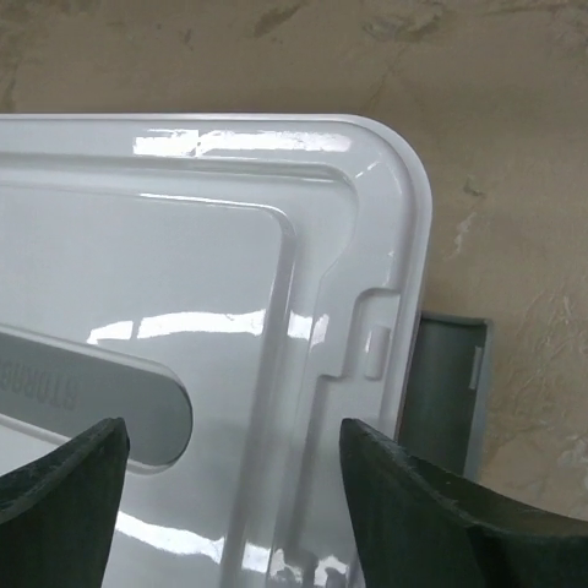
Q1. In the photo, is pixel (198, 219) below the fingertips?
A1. No.

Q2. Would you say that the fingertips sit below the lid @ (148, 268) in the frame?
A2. Yes.

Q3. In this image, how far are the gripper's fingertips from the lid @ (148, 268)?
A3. 6.8 cm.

